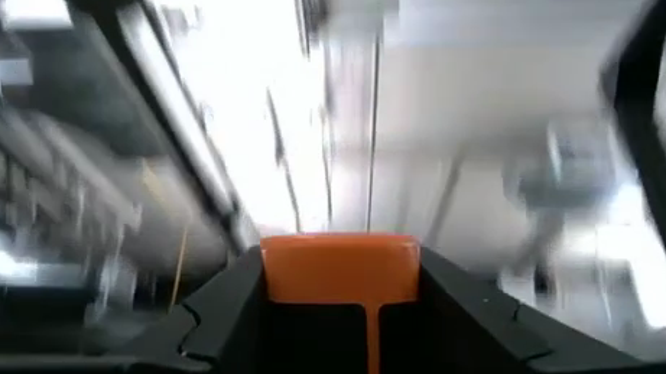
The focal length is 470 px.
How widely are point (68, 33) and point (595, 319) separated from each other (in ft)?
14.217

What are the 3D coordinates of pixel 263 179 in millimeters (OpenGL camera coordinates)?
(-463, 47, -3078)

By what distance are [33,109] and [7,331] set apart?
3473 millimetres

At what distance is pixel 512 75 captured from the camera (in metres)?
2.387

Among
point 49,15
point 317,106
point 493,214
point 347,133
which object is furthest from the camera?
point 493,214

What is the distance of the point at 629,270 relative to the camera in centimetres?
396.7

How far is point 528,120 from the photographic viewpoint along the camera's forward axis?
274.1 cm

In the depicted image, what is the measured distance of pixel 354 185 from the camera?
3.427 m

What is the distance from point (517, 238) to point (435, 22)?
8.823ft

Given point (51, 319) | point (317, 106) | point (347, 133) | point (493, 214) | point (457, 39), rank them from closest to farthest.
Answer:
point (457, 39)
point (317, 106)
point (347, 133)
point (493, 214)
point (51, 319)

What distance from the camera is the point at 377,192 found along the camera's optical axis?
352.3cm

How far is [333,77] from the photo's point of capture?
2.429 m

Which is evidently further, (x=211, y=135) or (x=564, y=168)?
(x=564, y=168)

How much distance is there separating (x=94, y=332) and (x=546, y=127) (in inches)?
167.33

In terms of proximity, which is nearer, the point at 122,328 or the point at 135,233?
the point at 135,233

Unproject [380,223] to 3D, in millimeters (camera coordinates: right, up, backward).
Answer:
(389, -302, -3947)

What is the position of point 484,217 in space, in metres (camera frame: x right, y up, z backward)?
(1.213, -0.245, -3.864)

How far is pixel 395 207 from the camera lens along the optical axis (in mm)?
3730

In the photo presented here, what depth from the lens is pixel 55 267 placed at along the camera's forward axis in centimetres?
428.1

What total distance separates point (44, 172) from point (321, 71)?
2.163m

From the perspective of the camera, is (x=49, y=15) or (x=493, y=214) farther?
(x=493, y=214)

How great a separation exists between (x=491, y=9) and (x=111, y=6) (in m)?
1.473

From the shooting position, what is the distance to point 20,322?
4305mm
